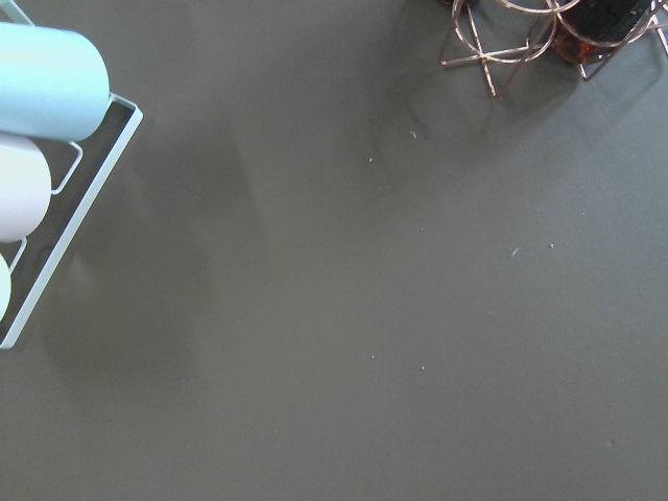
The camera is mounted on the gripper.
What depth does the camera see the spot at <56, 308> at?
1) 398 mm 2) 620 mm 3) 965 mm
1
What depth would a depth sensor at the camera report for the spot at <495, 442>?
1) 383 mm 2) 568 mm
1
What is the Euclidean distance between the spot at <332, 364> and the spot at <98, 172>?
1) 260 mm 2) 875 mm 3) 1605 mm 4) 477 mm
1
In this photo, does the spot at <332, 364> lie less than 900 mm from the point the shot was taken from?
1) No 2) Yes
2
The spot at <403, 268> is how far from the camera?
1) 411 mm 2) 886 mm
1
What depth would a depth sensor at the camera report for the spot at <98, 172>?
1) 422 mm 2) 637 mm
1
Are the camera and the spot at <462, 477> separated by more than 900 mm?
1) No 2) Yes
1
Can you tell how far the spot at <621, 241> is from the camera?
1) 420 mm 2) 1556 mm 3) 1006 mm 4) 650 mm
1
